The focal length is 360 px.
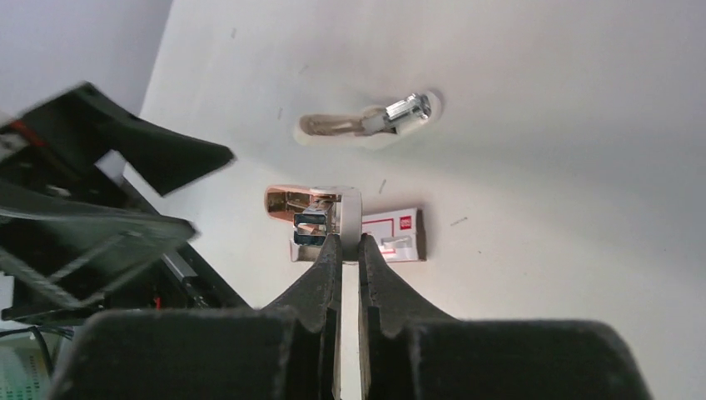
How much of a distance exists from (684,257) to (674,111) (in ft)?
0.249

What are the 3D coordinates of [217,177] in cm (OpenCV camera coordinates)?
(-17.5, -2.8, 45.1)

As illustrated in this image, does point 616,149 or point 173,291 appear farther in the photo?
point 173,291

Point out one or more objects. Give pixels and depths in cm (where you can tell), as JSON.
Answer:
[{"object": "stapler", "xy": [292, 202]}, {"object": "staple box", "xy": [399, 236], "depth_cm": 26.4}, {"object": "desk", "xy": [542, 125], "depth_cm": 22.6}]

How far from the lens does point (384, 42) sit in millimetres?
313

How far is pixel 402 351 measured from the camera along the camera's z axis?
35 millimetres

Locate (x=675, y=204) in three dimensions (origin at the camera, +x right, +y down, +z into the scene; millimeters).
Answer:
(165, 2, 182)

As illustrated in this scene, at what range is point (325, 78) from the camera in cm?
35.3

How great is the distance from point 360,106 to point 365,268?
242mm

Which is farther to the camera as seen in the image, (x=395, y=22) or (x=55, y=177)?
(x=395, y=22)

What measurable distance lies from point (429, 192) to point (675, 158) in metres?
0.141

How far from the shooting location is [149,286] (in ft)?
1.555

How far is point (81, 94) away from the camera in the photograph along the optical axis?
0.254 meters

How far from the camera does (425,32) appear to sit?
0.945ft

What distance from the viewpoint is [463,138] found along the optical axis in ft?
0.845

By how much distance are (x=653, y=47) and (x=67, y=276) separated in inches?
13.90

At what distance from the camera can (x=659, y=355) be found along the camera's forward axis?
0.180m

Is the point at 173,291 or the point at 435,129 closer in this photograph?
the point at 435,129
